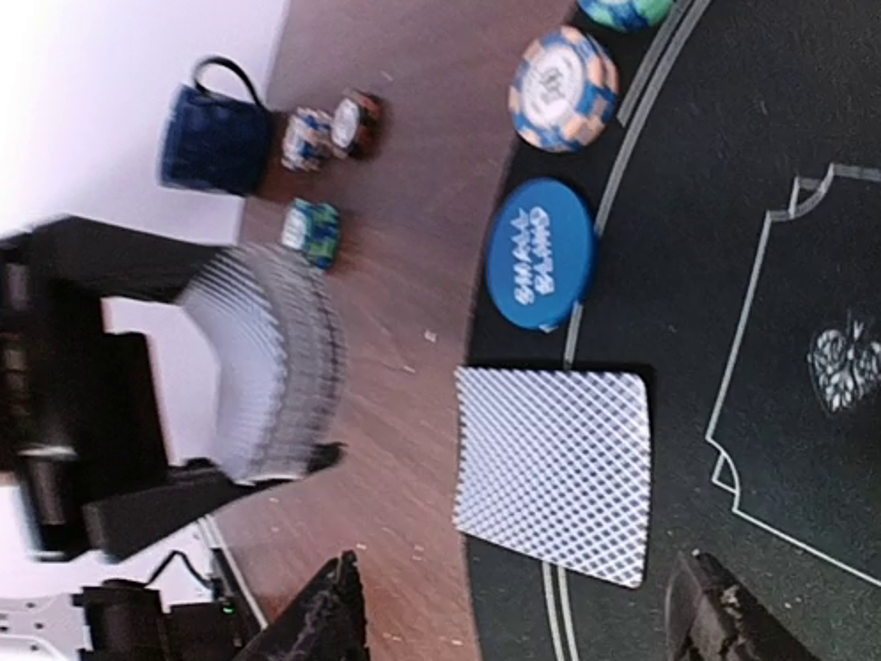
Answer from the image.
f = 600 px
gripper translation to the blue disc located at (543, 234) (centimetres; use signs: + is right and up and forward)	[1, 2, 12]
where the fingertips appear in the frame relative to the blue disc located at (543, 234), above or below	below
